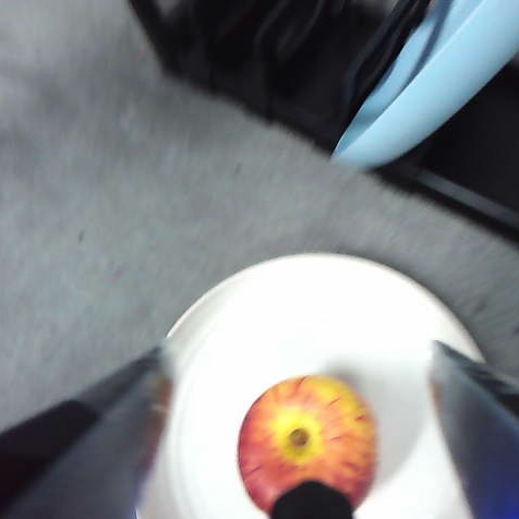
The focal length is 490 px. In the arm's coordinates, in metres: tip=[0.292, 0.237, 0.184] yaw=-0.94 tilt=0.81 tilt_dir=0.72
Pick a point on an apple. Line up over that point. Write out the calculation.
Apple: at (309, 430)
Spot straight below the gripper: (323, 410)
Error right in the image ≈ -0.006 m
Error up in the image ≈ -0.008 m
Image right, in the arm's axes = (cos(yaw), sin(yaw)) = (cos(-0.94), sin(-0.94)) = (0.590, -0.808)
Image up, in the arm's axes = (-sin(yaw), cos(yaw)) = (0.808, 0.590)
Move = error right · image right + error up · image up = -0.006 · (0.590, -0.808) + (-0.008) · (0.808, 0.590) = (-0.010, 0.000) m
New position = tip + move = (0.292, 0.237) + (-0.010, 0.000) = (0.282, 0.237) m
Length of the move = √((-0.010)² + 0.000²) = 0.010 m
Lined up before the move (within 0.02 m)? 0.010 < 0.02, so yes
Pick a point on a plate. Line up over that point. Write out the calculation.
Plate: at (347, 318)
Spot straight below the gripper: (323, 410)
Error right in the image ≈ 0.013 m
Error up in the image ≈ 0.061 m
Image right, in the arm's axes = (cos(yaw), sin(yaw)) = (cos(-0.94), sin(-0.94)) = (0.590, -0.808)
Image up, in the arm's axes = (-sin(yaw), cos(yaw)) = (0.808, 0.590)
Move = error right · image right + error up · image up = 0.013 · (0.590, -0.808) + 0.061 · (0.808, 0.590) = (0.057, 0.025) m
New position = tip + move = (0.292, 0.237) + (0.057, 0.025) = (0.349, 0.262) m
Length of the move = √(0.057² + 0.025²) = 0.062 m
Lined up before the move (within 0.02 m)? 0.062 ≥ 0.02, so no
